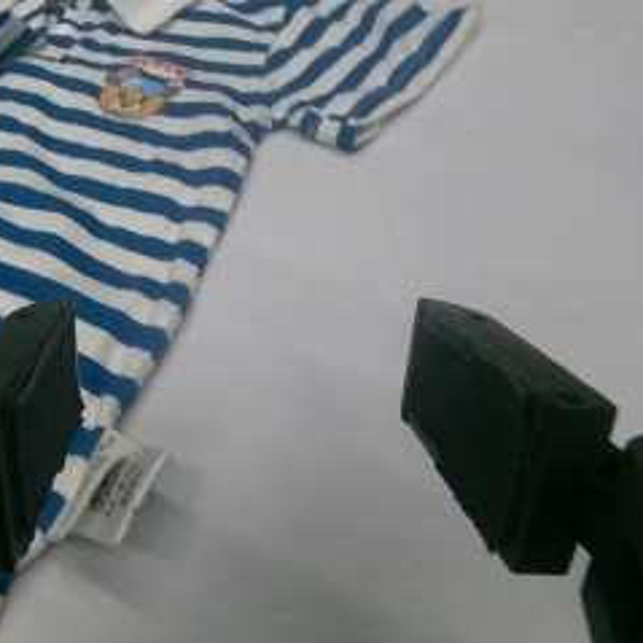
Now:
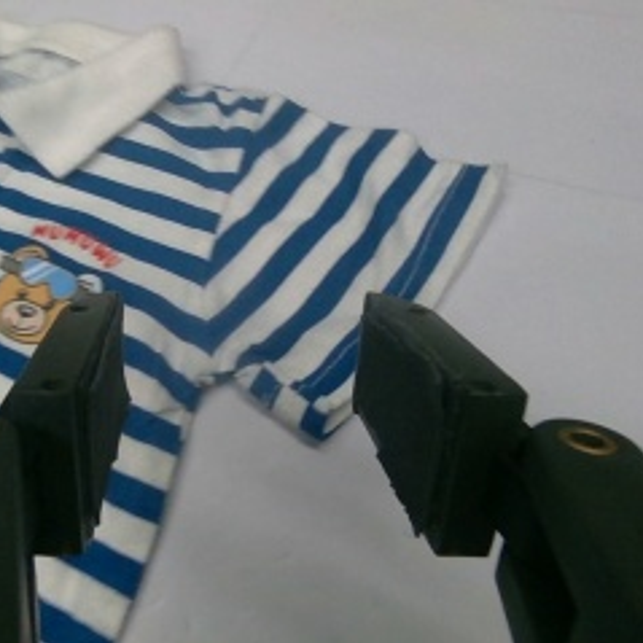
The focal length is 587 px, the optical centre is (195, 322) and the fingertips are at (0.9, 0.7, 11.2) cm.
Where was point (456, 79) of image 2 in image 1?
out of view
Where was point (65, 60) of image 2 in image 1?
out of view
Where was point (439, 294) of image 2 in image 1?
[430, 80]
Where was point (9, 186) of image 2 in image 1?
[106, 42]
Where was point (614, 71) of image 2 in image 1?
out of view
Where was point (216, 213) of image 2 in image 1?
[267, 44]
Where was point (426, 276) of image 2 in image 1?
[424, 64]
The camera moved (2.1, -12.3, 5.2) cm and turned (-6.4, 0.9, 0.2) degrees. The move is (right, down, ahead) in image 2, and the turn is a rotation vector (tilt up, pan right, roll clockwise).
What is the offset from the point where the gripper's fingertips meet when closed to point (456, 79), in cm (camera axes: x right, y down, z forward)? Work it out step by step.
Same point in image 1: out of view, so can't triangulate
Depth by eye ~ 23.4 cm
Right of the camera = (x - centre x) * depth / focal length = (456 - 195) * 23.4 / 587 = 10.4 cm
Down from the camera = (y - centre y) * depth / focal length = (79 - 322) * 23.4 / 587 = -9.7 cm
Offset = (right, down, depth) - fingertips = (10.4, -9.7, 23.4) - (0.9, 0.7, 11.2) = (9.5, -10.4, 12.2) cm
Would closing now pinch that exact spot? no
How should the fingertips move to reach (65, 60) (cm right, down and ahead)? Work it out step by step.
Same point in image 1: out of view, so can't triangulate
Depth by eye ~ 25.4 cm
Right of the camera = (x - centre x) * depth / focal length = (65 - 195) * 25.4 / 587 = -5.6 cm
Down from the camera = (y - centre y) * depth / focal length = (60 - 322) * 25.4 / 587 = -11.3 cm
Offset = (right, down, depth) - fingertips = (-5.6, -11.3, 25.4) - (0.9, 0.7, 11.2) = (-6.5, -12.0, 14.2) cm
Would closing now pinch that exact spot? no
